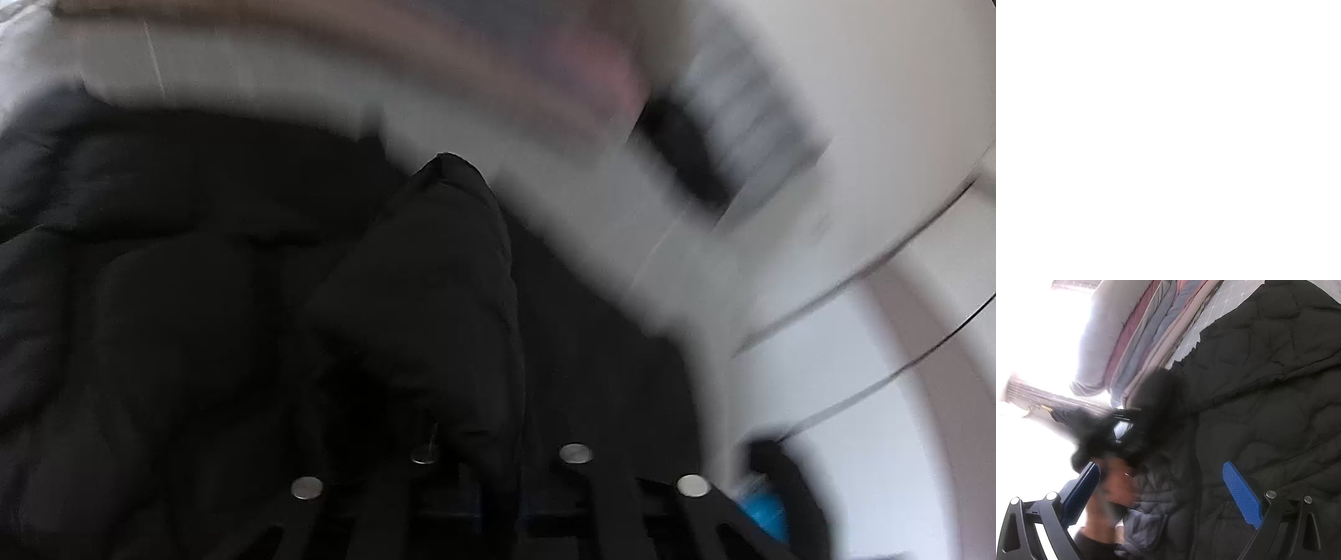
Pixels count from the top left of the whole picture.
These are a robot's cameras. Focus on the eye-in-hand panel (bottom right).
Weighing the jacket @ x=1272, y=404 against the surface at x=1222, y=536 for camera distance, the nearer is the surface at x=1222, y=536.
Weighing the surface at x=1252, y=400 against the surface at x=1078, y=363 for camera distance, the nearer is the surface at x=1252, y=400.
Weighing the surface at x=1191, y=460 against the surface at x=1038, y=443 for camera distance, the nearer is the surface at x=1191, y=460.
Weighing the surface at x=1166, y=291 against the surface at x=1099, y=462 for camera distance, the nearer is the surface at x=1099, y=462.
